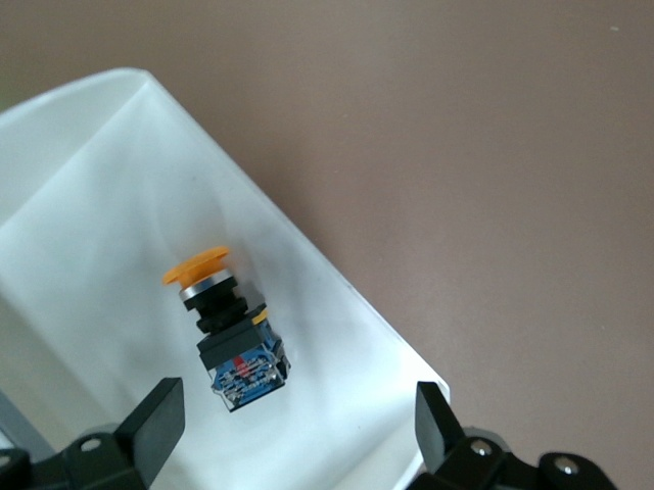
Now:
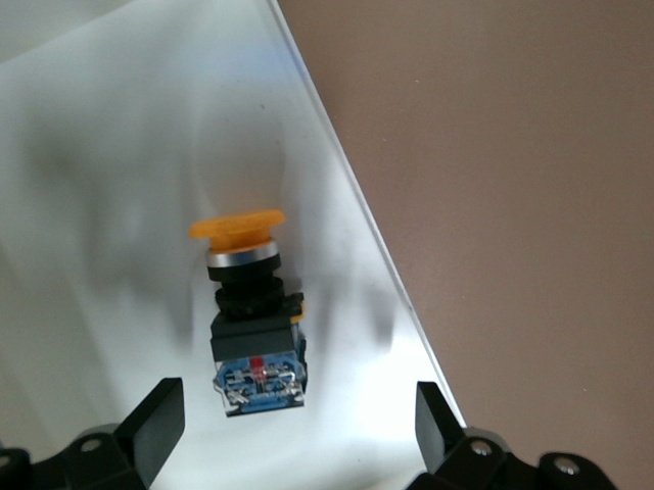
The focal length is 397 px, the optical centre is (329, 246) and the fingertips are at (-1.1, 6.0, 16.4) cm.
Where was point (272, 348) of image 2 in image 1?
[245, 347]
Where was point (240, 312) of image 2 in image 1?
[214, 327]
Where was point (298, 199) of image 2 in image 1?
[241, 234]
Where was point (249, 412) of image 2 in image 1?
[246, 403]
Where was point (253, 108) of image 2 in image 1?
[188, 182]
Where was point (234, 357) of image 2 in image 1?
[221, 363]
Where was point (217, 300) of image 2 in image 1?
[197, 325]
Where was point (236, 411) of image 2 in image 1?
[236, 406]
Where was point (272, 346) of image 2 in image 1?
[244, 345]
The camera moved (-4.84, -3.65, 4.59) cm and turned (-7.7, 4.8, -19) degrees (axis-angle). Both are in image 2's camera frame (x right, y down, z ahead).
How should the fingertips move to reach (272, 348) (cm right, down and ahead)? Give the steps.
Match in image 1: (245, 347)
Lens distortion: small
Without the rotation = (245, 347) rotated by (7.7, -4.8, 19) degrees = (192, 256)
Disparity in y = 256 - 348 = -92 px
Pixels from centre = 256 - 246 = 10 px
Depth = (focal length · move down - pixels from centre · move ahead) / disparity = (397 · (-3.65) - 10 · 4.59) / (-92) = (-1449.05 - 45.9) / (-92) = -1494.95 / (-92) = 16.2 cm
Right of the camera = (x - centre x) · depth / focal length = (272 - 329) · 16.2 / 397 = -2.3 cm
Down from the camera = (y - centre y) · depth / focal length = (348 - 246) · 16.2 / 397 = 4.2 cm
Offset = (right, down, depth) - fingertips = (-2.3, 4.2, 16.2) - (-1.1, 6.0, 16.4) = (-1.2, -1.8, -0.2) cm
If I closed now, would that point be between the fingertips? maybe
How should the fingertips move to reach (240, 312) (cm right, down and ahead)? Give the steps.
Match in image 1: (214, 327)
Lens distortion: small
Without the rotation = (214, 327) rotated by (7.7, -4.8, 19) degrees = (167, 227)
Disparity in y = 227 - 312 = -85 px
Pixels from centre = 227 - 246 = -19 px
Depth = (focal length · move down - pixels from centre · move ahead) / disparity = (397 · (-3.65) - (-19) · 4.59) / (-85) = (-1449.05 - (-87.21)) / (-85) = -1361.84 / (-85) = 16.0 cm
Right of the camera = (x - centre x) · depth / focal length = (240 - 329) · 16.0 / 397 = -3.6 cm
Down from the camera = (y - centre y) · depth / focal length = (312 - 246) · 16.0 / 397 = 2.7 cm
Offset = (right, down, depth) - fingertips = (-3.6, 2.7, 16.0) - (-1.1, 6.0, 16.4) = (-2.5, -3.3, -0.4) cm
If I closed now, would that point be between the fingertips? no
